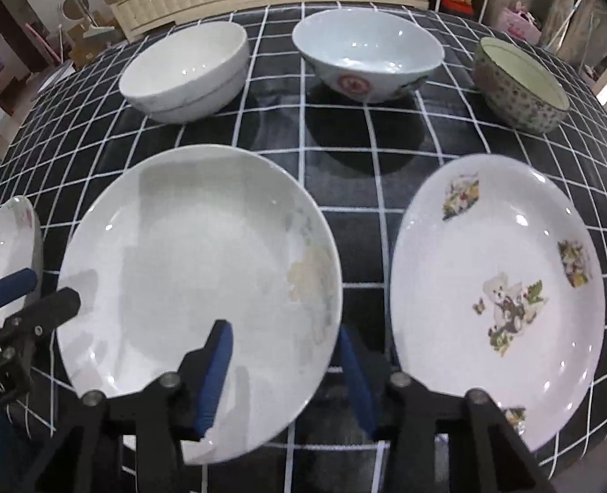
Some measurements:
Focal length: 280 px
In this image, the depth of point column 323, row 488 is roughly 10.9cm.
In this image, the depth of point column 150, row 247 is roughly 15.8cm.
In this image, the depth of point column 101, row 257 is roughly 14.9cm.
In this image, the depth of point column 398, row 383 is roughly 7.4cm.
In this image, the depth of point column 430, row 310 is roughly 13.1cm.
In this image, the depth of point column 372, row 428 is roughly 6.6cm.
